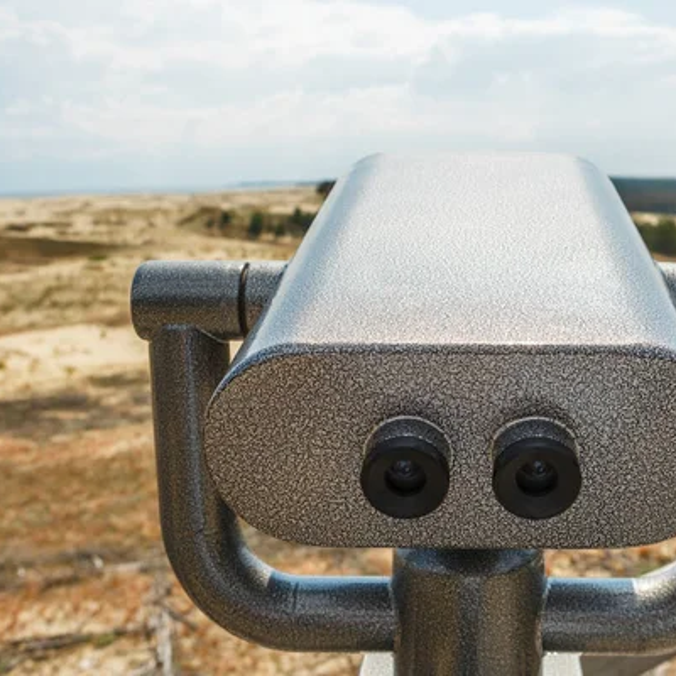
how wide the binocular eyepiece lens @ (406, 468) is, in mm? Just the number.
43
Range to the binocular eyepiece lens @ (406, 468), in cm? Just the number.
69.9
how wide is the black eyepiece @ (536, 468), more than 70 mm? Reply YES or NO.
NO.
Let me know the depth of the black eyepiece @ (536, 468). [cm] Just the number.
70.1
